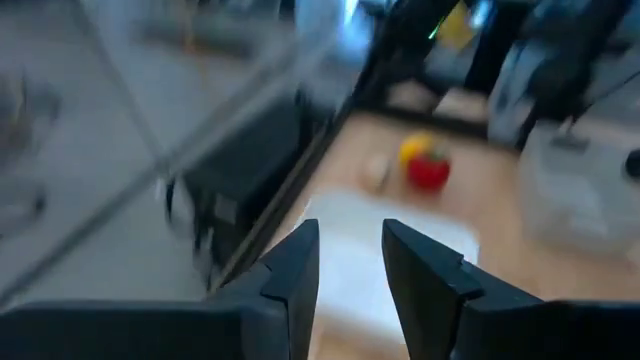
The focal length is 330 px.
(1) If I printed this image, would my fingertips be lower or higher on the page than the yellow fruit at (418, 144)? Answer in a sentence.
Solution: The fingertips are lower in the image.
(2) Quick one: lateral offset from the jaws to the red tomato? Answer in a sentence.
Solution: Seen from the wrist camera, the red tomato is offset from the fingertips by 15 cm right.
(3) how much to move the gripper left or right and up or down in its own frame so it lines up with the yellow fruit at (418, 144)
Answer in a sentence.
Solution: The in-plane displacement from the gripper axis to the yellow fruit at (418, 144) amounts to 14 cm right and 6 cm down.
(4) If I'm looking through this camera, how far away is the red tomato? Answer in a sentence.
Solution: Along the camera's viewing axis, the red tomato is 49 cm out.
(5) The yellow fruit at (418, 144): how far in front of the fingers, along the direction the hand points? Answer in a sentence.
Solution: The along-axis distance from the fingertips to the yellow fruit at (418, 144) works out to 42 cm.
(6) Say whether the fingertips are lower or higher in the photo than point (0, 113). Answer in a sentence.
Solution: The fingertips are lower in the photo.
